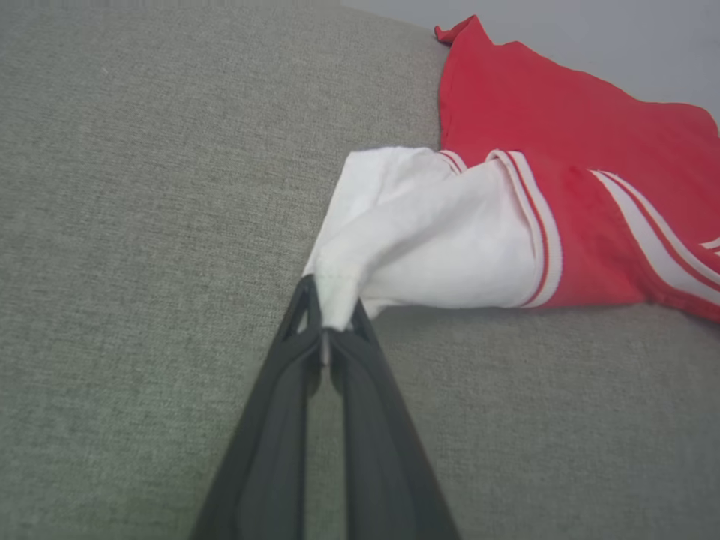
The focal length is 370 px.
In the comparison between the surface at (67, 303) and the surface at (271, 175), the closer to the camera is the surface at (67, 303).
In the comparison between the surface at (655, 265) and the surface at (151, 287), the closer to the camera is the surface at (151, 287).
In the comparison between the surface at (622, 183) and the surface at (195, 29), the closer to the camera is the surface at (622, 183).
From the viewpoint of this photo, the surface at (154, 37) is 9.1 inches away.
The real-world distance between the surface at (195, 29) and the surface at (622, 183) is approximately 11.5 inches.
